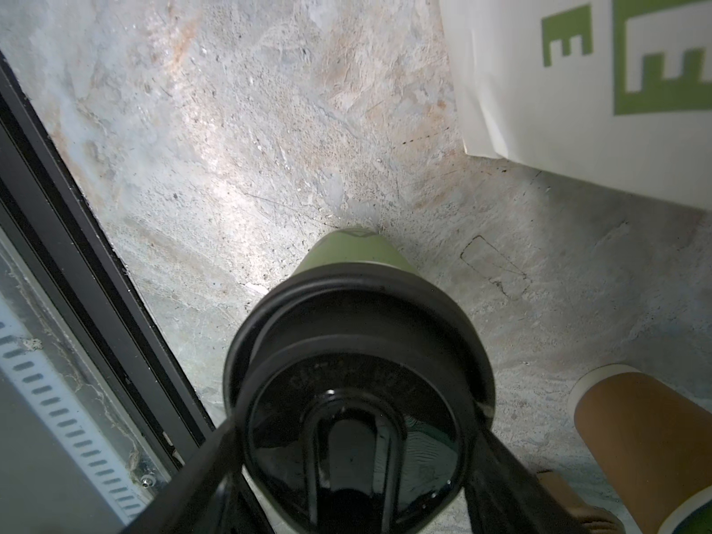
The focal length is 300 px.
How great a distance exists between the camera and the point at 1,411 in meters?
0.24

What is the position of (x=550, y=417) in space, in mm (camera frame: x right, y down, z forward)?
(159, 116, 252)

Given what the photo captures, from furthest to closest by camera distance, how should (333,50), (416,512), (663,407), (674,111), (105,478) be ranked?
(105,478), (663,407), (333,50), (416,512), (674,111)

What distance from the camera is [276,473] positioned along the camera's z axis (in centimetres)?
8.7

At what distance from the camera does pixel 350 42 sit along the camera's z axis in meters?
0.16

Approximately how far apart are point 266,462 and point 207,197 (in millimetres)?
154

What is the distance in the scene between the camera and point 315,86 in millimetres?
168

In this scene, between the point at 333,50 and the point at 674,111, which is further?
the point at 333,50

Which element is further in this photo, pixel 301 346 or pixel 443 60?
pixel 443 60

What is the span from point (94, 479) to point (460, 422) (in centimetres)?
34.8

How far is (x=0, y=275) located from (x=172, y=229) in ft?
0.40

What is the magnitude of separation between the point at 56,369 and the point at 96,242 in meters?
0.11

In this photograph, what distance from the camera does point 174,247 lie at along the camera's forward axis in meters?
0.20

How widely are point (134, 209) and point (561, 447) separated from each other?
372 millimetres

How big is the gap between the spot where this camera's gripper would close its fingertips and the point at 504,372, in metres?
0.19

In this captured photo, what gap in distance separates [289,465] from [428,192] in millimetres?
156

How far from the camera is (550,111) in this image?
92mm

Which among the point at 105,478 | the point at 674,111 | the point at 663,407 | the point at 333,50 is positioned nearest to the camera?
the point at 674,111

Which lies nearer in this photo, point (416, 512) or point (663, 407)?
point (416, 512)

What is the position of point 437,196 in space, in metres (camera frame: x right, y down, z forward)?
(0.051, -0.041, 0.190)

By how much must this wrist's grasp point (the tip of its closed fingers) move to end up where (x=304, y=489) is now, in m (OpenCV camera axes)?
(-0.012, 0.011, -0.008)

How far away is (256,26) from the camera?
0.16 meters

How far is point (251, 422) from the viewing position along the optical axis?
0.08 m

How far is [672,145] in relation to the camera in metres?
0.06

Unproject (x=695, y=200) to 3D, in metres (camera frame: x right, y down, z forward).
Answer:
(0.068, -0.013, 0.062)

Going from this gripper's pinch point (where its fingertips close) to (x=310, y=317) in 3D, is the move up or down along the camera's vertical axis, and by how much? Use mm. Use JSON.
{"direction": "up", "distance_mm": 36}

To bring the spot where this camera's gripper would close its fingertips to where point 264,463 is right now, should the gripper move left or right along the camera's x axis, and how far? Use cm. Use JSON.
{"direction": "left", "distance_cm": 2.3}
